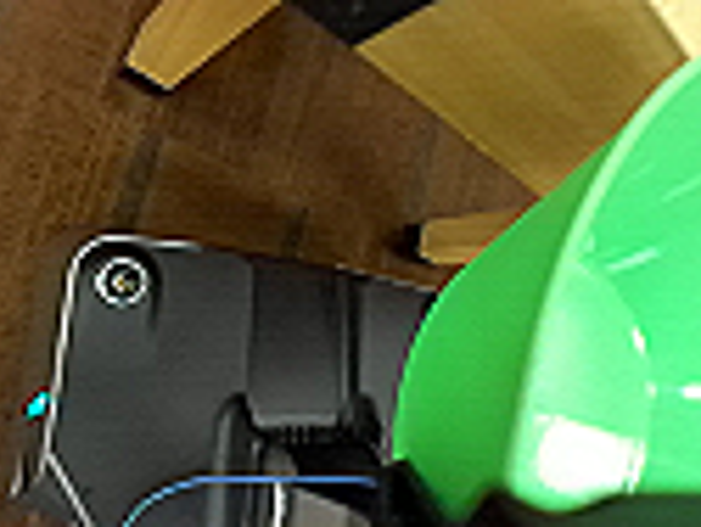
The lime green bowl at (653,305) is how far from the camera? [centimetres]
18.7 centimetres
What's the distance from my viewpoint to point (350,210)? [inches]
44.2 inches
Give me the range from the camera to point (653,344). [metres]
0.189 metres
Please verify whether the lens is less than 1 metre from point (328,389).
yes
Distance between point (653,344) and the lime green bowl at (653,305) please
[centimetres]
1.5 centimetres
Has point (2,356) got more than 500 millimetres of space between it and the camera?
yes
